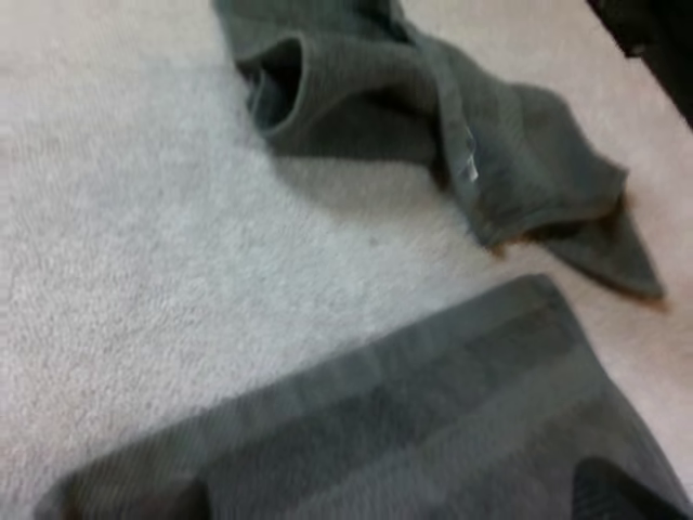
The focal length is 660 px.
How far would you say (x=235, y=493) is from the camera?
186 mm

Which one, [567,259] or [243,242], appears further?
[567,259]

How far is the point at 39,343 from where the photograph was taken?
0.214 metres

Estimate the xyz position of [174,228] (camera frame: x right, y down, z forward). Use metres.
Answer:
(-0.072, -0.017, 0.256)

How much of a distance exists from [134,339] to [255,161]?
0.098 metres

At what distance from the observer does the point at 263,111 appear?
1.009ft

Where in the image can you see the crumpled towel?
[412,98]

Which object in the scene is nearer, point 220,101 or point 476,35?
point 220,101

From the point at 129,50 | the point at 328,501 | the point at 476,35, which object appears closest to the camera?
the point at 328,501

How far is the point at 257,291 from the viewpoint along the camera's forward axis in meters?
0.260

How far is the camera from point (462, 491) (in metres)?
0.218

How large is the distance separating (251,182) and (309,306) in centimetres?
5.9

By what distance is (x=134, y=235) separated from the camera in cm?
24.6

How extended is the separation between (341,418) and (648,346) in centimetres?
20.9

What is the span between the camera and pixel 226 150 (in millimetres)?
284

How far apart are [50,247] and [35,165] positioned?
34 mm

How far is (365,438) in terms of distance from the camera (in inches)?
8.75

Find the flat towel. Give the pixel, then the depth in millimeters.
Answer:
(433, 424), 245 millimeters

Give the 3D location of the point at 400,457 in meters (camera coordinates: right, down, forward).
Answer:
(0.013, 0.060, 0.215)
